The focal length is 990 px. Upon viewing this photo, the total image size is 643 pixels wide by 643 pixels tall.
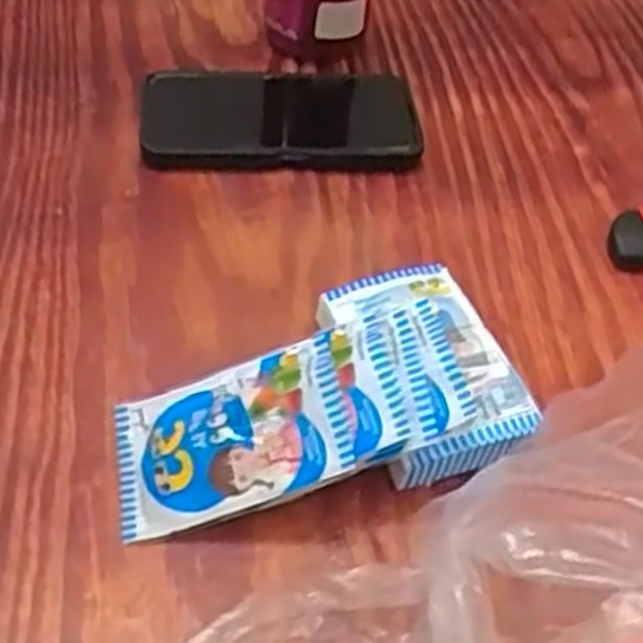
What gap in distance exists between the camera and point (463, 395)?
0.45 meters

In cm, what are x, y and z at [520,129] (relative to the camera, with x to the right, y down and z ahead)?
(12.8, -12.3, 63.4)

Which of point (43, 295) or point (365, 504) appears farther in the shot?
point (43, 295)

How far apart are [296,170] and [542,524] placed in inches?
11.94

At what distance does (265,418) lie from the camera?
42.3 cm

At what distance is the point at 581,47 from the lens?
2.279 ft

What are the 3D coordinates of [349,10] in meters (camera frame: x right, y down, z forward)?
(0.018, -0.202, 0.631)

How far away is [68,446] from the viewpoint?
44.6 cm

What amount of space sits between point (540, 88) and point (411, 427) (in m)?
0.33

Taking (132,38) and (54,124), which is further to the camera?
(132,38)

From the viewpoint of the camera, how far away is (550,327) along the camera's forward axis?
20.72 inches

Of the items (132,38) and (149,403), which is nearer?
(149,403)

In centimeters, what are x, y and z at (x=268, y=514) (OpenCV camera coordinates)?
(-2.3, 8.2, 43.3)

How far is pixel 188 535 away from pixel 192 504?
1.4cm

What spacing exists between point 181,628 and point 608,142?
1.349 feet

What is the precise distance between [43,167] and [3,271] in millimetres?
79

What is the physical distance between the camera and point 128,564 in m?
0.42

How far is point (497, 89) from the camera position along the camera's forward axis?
2.160ft

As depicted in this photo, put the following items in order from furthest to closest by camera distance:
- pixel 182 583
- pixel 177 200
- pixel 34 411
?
pixel 177 200 > pixel 34 411 > pixel 182 583

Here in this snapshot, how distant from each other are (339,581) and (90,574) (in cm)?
10.2

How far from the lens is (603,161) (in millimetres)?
621

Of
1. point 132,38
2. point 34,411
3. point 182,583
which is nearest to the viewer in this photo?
point 182,583

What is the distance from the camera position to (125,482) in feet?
1.43
